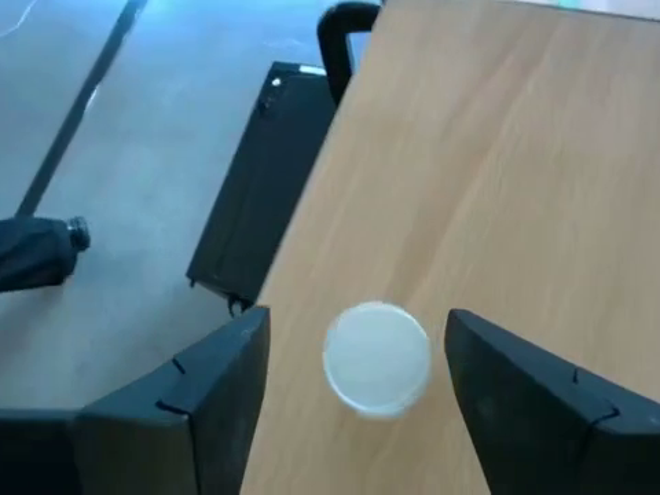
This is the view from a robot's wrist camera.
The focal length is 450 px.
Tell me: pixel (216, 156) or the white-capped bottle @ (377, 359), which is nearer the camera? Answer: the white-capped bottle @ (377, 359)
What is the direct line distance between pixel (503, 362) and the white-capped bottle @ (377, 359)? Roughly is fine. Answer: 4 centimetres
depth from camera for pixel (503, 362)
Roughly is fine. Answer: 8 centimetres
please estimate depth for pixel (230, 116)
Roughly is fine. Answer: 131 centimetres
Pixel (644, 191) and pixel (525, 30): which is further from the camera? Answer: pixel (525, 30)
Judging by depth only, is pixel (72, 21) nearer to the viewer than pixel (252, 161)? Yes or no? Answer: no
